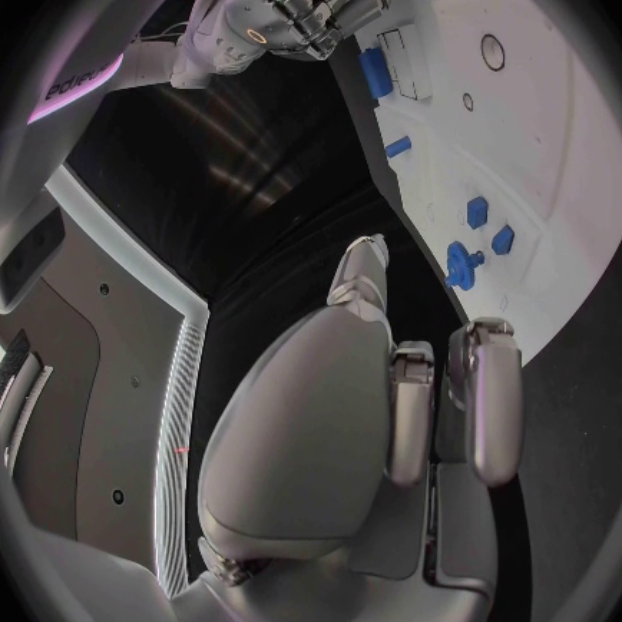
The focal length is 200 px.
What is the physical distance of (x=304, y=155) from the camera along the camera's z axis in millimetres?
1083

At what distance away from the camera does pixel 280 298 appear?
122.4 cm

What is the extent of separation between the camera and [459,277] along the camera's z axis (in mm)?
222

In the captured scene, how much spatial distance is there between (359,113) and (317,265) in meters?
0.775

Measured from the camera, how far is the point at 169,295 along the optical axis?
148.7 cm

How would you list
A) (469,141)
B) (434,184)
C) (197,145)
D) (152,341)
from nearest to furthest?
(469,141) → (434,184) → (197,145) → (152,341)

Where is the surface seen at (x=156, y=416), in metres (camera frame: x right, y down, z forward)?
(-1.163, 0.603, 1.093)

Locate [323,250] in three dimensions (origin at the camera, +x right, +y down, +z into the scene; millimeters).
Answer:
(72, -303, 1172)

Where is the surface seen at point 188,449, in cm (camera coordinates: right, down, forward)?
(-96.5, 83.4, 116.9)

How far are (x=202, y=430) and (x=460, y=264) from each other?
1575 mm

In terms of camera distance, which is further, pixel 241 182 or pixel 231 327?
pixel 231 327

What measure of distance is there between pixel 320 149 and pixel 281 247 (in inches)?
25.15

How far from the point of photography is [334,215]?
4.082 ft

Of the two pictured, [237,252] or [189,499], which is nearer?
[189,499]

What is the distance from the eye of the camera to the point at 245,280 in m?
1.590

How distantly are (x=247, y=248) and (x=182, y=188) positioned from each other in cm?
63.6

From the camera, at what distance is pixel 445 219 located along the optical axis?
0.235 m

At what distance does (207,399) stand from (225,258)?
935mm

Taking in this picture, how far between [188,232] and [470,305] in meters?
1.755

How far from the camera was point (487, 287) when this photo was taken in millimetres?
176

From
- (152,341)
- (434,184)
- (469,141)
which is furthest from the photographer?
(152,341)

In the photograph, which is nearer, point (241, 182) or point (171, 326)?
point (241, 182)

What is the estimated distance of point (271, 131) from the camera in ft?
3.197
